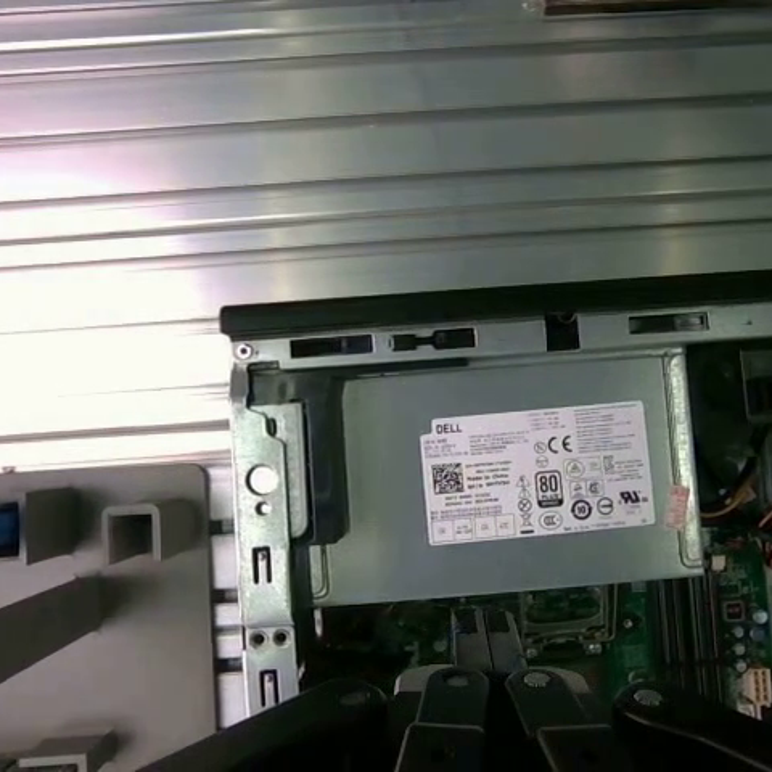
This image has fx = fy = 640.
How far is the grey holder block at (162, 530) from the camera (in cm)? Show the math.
True span ≈ 5.1 cm
Edges: (103, 537), (197, 527)
Span in the image = √((197 − 103)² + (537 − 527)²) = 95 px
Depth = focal length × true span ÷ span in the image = 640 × 5.1 ÷ 95 = 34.4 cm
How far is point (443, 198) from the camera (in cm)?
38.6
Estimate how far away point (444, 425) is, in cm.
21.8
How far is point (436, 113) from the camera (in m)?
0.389
